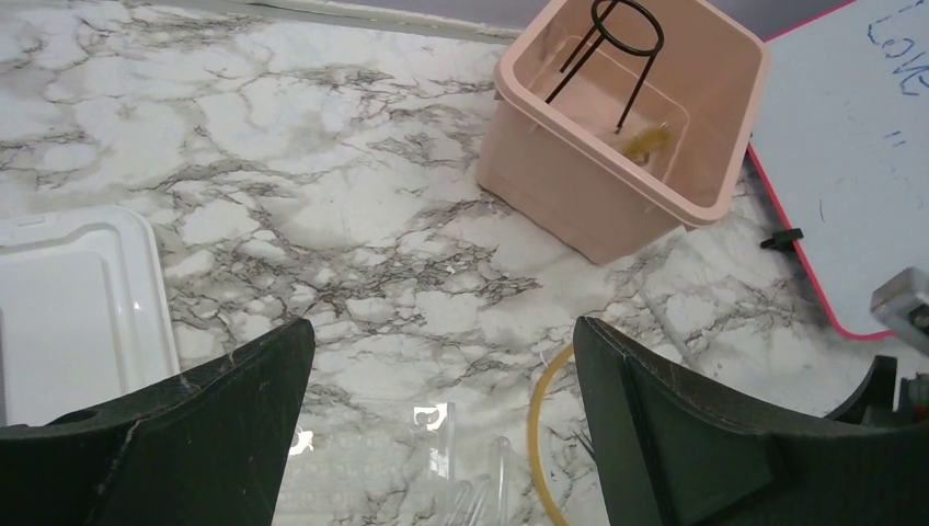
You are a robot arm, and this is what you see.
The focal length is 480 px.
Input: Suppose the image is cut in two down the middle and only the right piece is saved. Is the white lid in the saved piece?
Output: no
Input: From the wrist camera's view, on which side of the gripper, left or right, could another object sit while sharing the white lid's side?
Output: left
